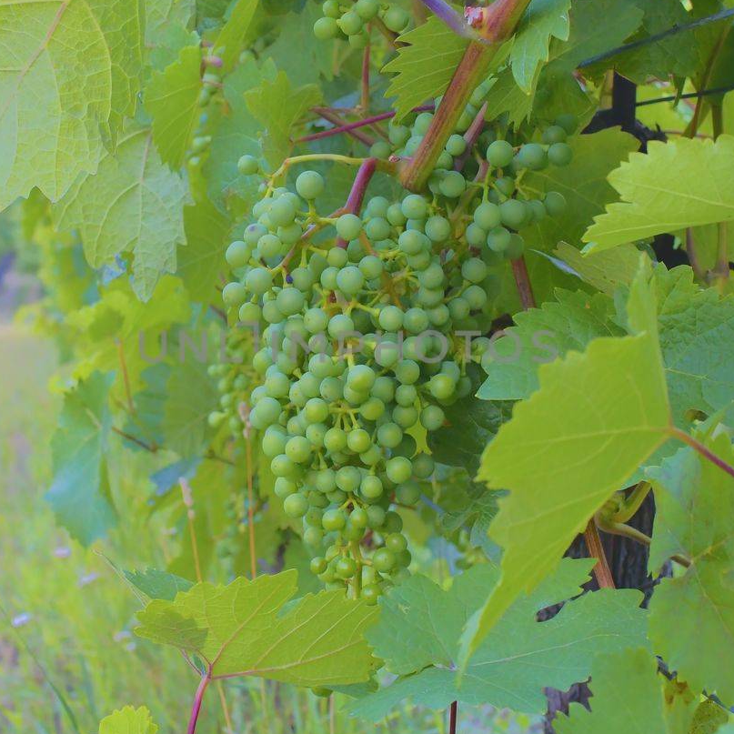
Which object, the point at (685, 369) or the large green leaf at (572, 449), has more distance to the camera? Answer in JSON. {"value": "point at (685, 369)"}
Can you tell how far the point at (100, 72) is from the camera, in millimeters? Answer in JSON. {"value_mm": 554}
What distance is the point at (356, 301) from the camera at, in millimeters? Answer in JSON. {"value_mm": 564}
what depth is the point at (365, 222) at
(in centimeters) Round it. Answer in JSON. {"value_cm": 57}
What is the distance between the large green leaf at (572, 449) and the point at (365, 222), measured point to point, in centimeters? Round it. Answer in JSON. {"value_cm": 22}
